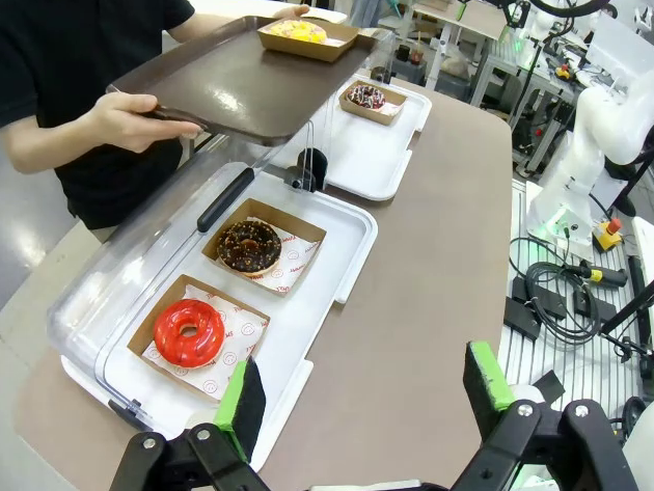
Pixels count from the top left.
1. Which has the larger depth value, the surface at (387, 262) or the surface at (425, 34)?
the surface at (425, 34)
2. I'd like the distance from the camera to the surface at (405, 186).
28.2 inches
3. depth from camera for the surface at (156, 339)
16.7 inches
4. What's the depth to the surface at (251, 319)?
19.1 inches
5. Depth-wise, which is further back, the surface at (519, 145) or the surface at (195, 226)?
the surface at (519, 145)
